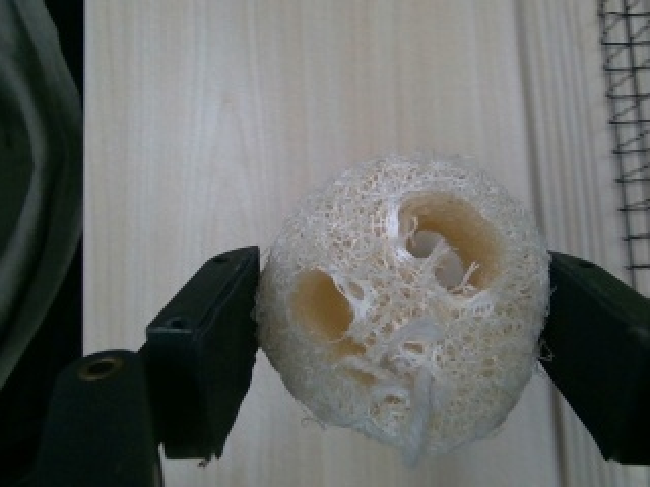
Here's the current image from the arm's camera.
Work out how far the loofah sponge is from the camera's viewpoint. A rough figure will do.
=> around 0.08 m
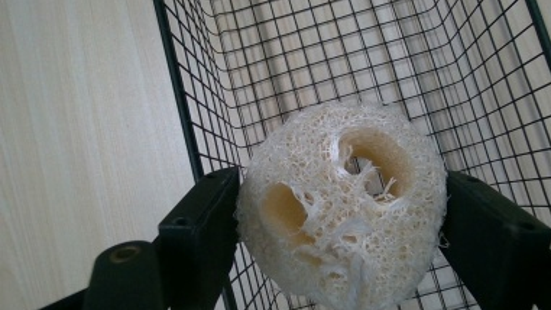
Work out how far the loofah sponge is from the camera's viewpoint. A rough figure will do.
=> around 0.08 m
